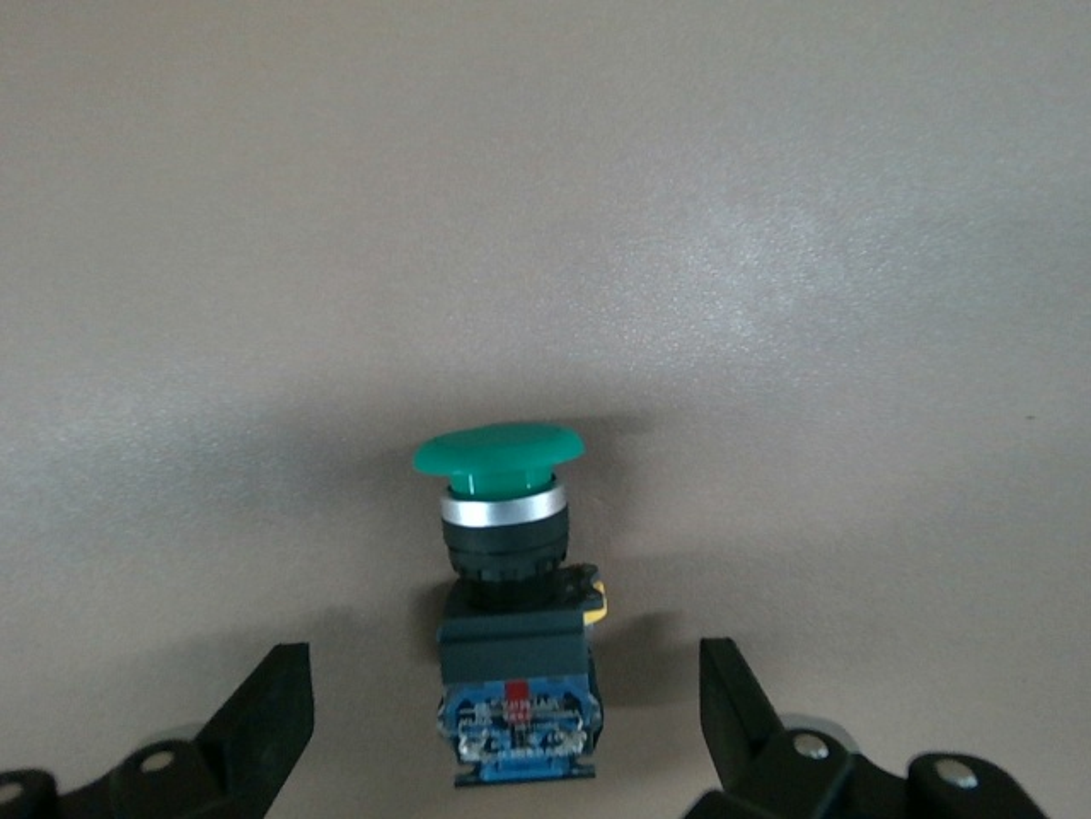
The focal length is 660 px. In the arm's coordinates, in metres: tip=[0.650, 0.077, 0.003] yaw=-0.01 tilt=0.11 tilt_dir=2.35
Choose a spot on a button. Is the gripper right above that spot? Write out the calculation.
Button: at (507, 563)
Spot straight below the gripper: (506, 652)
Gap right in the picture: about 0.003 m
Gap up in the picture: about 0.025 m
Picture right, in the arm's axes = (cos(yaw), sin(yaw)) = (cos(-0.01), sin(-0.01)) = (1.000, -0.010)
Picture up, in the arm's axes = (-sin(yaw), cos(yaw)) = (0.010, 1.000)
Move = gap right * picture right + gap up * picture up = 0.003 * (1.000, -0.010) + 0.025 * (0.010, 1.000) = (0.003, 0.025) m
Target = tip + move = (0.650, 0.077) + (0.003, 0.025) = (0.653, 0.102) m
Length of the move = sqrt(0.003^2 + 0.025^2) = 0.025 m
Lined up (within 0.02 m)? 0.025 >= 0.02, so no
